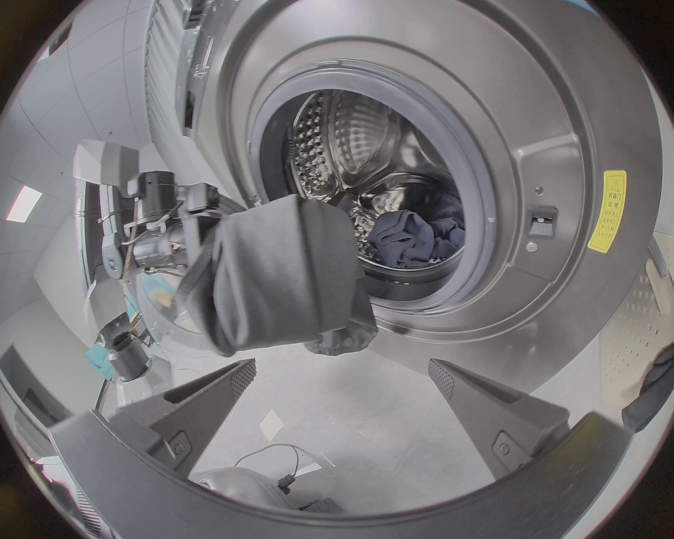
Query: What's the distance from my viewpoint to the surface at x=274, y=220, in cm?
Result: 14.4 centimeters
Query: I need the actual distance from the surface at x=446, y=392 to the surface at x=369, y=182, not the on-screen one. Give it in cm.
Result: 50.3 centimeters
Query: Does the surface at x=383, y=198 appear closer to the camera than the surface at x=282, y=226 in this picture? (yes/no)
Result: no
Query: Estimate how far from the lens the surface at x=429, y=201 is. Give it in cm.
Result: 46.1 centimeters
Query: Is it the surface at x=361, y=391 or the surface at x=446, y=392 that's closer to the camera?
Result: the surface at x=446, y=392
